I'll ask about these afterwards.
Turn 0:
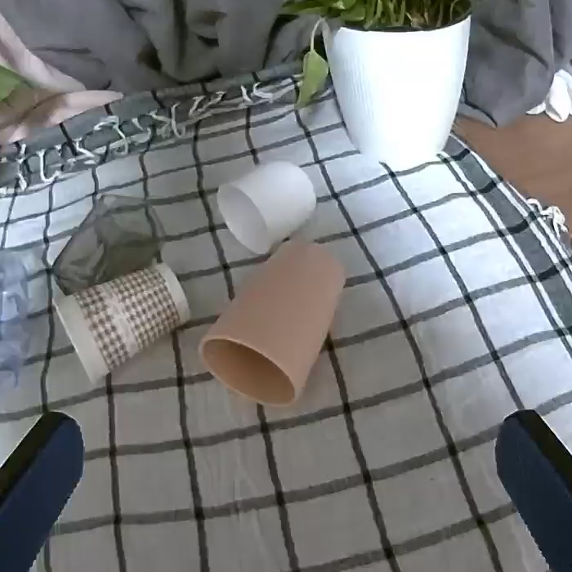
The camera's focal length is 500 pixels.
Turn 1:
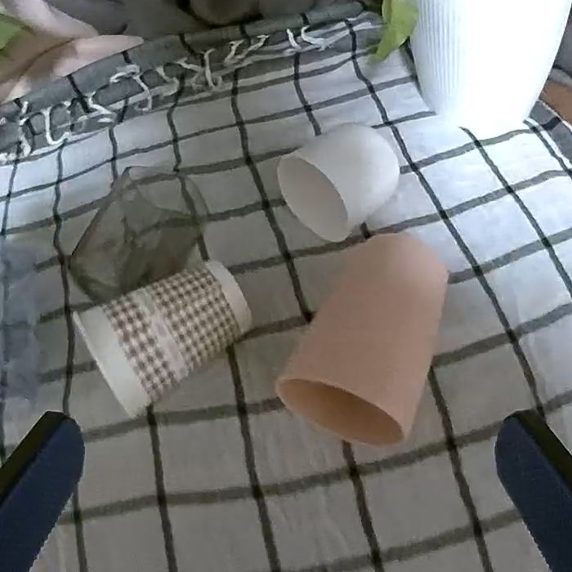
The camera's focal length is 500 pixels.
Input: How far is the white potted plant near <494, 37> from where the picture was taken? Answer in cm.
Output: 30.6
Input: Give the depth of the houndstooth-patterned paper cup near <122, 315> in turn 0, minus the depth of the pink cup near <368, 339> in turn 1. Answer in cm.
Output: 10.7
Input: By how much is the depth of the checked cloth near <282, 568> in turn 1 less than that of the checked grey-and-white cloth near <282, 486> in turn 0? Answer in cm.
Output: 6.5
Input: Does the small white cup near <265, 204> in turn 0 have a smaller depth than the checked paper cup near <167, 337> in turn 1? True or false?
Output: false
